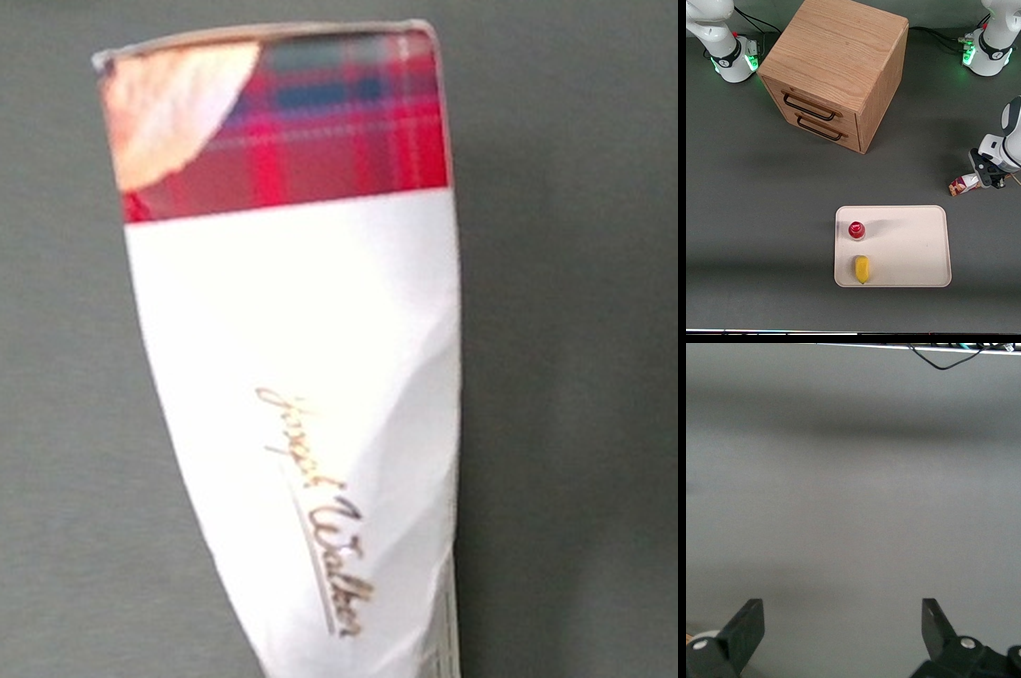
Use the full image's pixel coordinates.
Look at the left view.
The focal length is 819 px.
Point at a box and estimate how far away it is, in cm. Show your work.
Pixel: (304, 480)
Opposite edges: (191, 496), (461, 448)
Size in pixels = sqrt((461 - 191)^2 + (496 - 448)^2) = 274 px
Physical size: about 3.3 cm
Depth = focal length * physical size / size in pixels = 819 * 3.3 / 274 = 9.9 cm
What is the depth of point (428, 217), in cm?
9.3
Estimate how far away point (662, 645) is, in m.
0.195
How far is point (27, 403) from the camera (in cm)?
18.8
